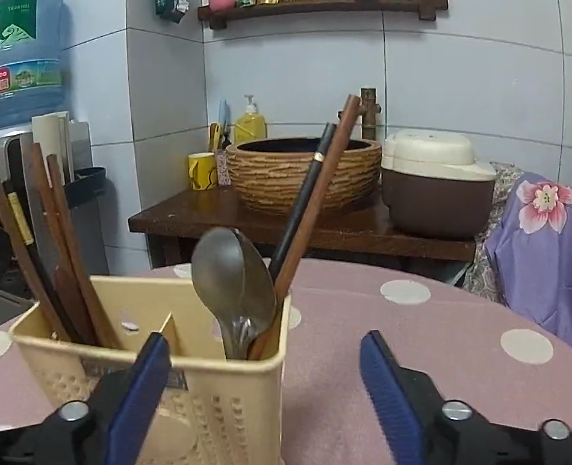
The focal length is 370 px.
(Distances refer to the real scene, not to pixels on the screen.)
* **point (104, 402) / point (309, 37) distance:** 116.4 cm.
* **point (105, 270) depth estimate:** 101.7 cm.
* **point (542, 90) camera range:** 88.0 cm.
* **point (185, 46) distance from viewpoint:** 102.7 cm.
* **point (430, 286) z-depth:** 49.9 cm.
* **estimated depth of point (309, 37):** 103.5 cm.
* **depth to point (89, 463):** 5.7 cm.
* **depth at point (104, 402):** 7.6 cm.
